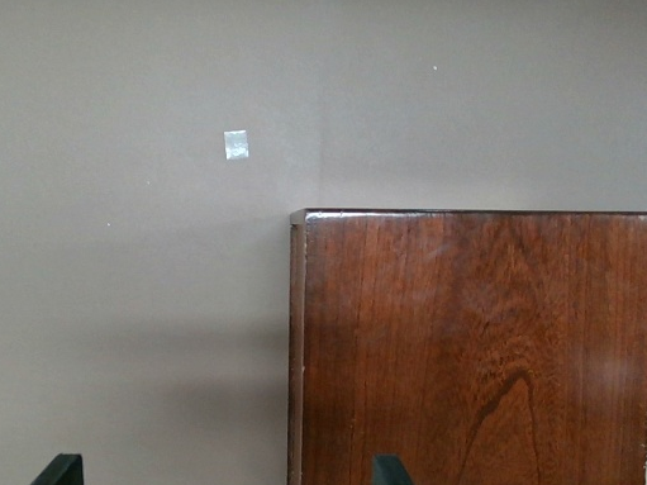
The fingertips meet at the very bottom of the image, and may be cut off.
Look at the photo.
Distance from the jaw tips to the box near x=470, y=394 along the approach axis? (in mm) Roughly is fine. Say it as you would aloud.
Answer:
One hundred eighty-five millimetres.
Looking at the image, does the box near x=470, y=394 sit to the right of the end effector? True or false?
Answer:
True.
